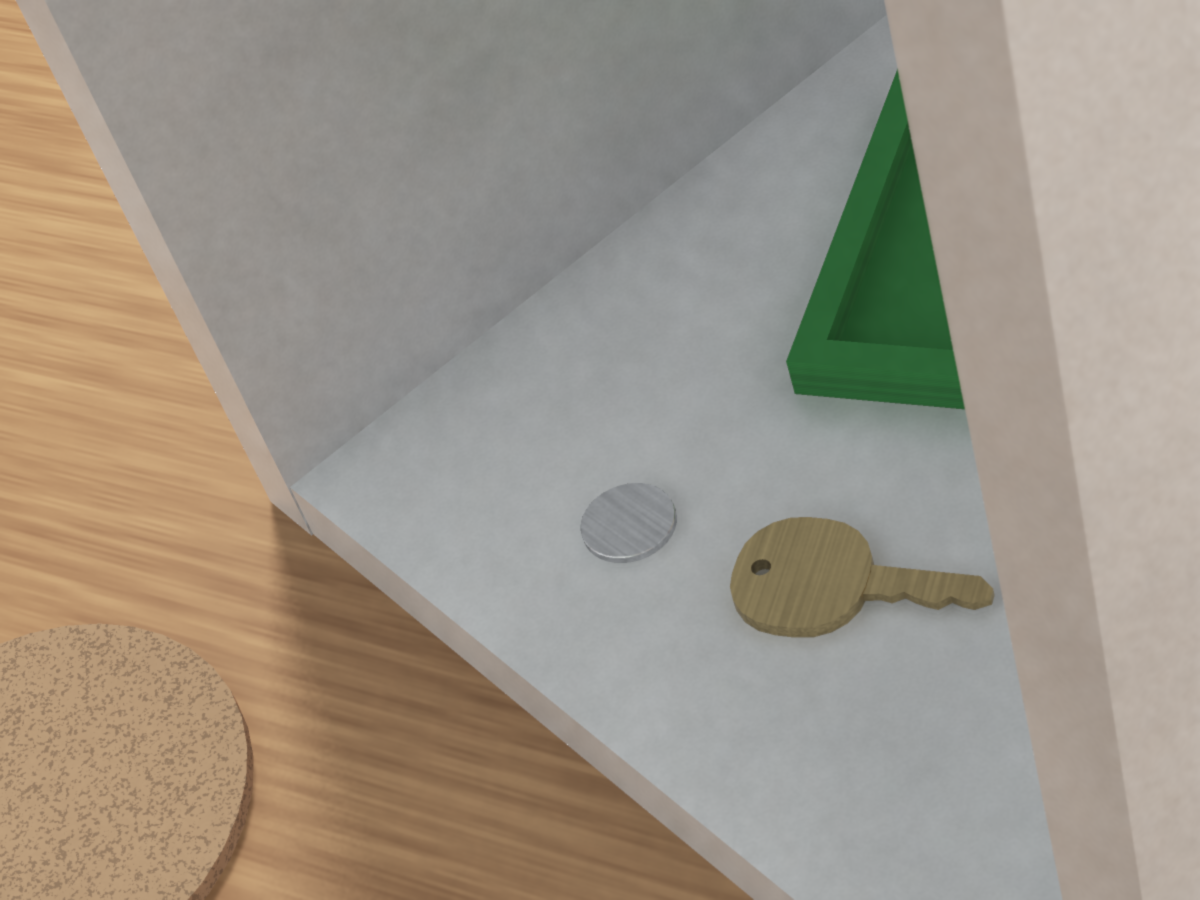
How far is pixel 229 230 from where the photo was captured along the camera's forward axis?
1.664 ft

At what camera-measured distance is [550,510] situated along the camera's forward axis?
529 millimetres

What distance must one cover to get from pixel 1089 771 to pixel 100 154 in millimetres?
256

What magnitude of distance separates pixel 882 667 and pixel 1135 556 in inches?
7.88

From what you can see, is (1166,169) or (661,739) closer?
(1166,169)

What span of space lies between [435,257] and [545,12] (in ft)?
0.186

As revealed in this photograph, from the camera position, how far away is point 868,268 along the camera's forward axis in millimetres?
549

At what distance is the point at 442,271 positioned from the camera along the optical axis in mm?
551

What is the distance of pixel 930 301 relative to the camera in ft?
1.767

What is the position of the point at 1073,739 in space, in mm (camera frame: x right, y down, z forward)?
(58, 35, 313)

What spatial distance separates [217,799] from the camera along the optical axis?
1.689ft

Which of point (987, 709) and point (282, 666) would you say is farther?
point (282, 666)

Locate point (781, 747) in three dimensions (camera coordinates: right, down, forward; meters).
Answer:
(0.034, 0.055, 0.476)

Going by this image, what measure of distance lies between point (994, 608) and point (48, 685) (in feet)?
0.662

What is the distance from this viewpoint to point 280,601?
1.811 feet

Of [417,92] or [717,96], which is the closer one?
[417,92]

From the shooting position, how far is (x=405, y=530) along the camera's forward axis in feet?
1.755
